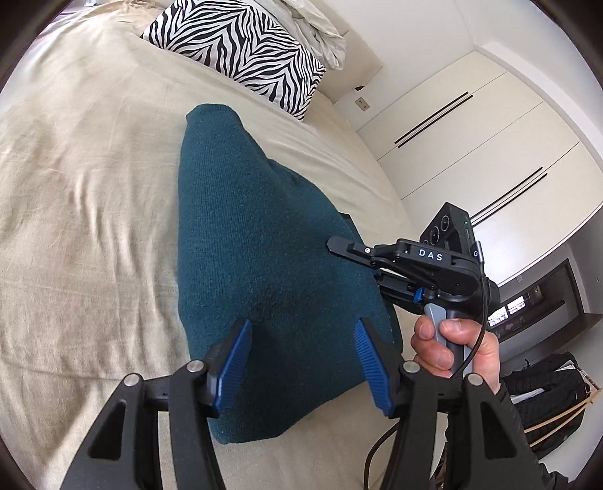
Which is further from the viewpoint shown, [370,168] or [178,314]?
[370,168]

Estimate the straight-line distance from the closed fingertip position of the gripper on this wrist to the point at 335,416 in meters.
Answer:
0.137

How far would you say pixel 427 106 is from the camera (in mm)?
1653

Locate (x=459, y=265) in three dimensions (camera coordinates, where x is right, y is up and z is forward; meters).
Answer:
(0.128, -0.003, 0.158)

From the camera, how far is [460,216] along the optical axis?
19.7 cm

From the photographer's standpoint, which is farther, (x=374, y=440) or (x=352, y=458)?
(x=374, y=440)

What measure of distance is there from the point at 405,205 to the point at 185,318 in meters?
1.997

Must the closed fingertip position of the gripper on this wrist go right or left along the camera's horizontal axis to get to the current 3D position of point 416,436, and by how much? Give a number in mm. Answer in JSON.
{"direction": "right", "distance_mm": 31}

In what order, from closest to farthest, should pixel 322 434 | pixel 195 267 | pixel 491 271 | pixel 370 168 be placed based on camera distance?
pixel 195 267 → pixel 322 434 → pixel 370 168 → pixel 491 271

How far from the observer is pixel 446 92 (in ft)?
4.921

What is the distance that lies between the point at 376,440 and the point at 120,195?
1.197 ft

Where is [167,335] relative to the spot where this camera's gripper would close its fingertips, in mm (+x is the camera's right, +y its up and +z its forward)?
(-91, -15, 3)

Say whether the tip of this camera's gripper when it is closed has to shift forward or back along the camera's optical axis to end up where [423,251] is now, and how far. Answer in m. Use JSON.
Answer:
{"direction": "forward", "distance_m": 0.041}

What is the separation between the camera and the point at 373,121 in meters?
2.050

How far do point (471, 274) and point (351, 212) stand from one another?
13.62 inches

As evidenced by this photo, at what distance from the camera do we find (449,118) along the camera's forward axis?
1510 millimetres

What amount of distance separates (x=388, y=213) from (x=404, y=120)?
1803 millimetres

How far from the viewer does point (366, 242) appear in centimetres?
45.6

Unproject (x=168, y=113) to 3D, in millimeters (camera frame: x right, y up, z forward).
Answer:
(-178, 198, 224)

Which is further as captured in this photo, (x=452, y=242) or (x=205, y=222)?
(x=452, y=242)

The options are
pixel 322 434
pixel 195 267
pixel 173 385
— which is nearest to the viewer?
pixel 173 385

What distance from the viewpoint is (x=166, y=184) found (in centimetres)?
18.4

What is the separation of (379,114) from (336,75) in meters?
0.802

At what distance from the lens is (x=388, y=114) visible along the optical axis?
193.1 centimetres

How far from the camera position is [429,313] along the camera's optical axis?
0.606ft

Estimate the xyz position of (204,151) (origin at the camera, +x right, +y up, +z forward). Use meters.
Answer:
(-0.081, 0.092, 0.165)
